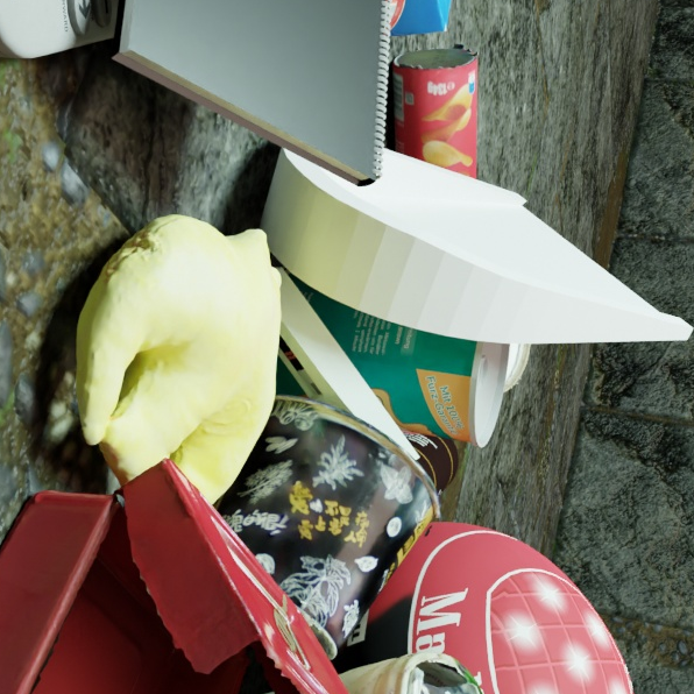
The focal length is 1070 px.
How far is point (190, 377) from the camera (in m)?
0.50
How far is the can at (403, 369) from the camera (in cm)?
70.4
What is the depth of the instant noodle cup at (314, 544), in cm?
63.3
